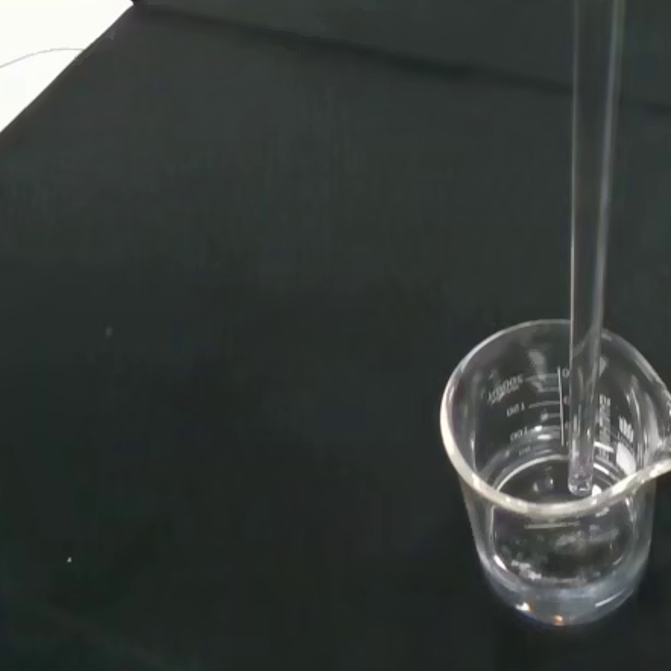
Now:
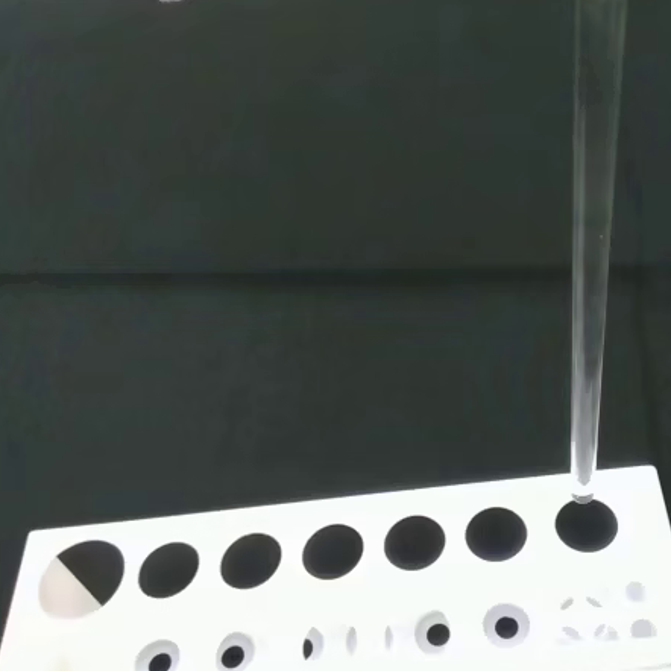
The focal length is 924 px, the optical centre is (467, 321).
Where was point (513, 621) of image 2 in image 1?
out of view
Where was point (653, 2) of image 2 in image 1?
out of view
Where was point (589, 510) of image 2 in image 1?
out of view
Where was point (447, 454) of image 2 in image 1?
out of view
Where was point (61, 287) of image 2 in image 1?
out of view
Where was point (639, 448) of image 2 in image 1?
out of view
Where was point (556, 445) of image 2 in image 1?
out of view
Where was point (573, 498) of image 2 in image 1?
out of view
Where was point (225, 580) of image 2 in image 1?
out of view
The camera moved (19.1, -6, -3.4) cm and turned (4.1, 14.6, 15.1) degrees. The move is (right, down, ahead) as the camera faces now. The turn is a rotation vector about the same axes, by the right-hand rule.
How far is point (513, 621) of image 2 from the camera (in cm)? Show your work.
Match in image 1: out of view, so can't triangulate
Depth by eye ≈ 39.9 cm
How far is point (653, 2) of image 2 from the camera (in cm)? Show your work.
Match in image 1: out of view, so can't triangulate
Depth by eye ≈ 68.5 cm
